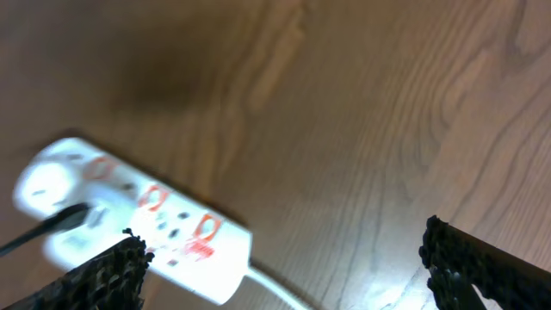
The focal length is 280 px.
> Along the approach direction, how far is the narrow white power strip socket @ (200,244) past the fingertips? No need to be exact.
12 centimetres
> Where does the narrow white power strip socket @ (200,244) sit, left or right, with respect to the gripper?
left
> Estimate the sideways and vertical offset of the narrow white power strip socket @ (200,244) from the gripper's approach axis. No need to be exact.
left 6 centimetres, then down 10 centimetres
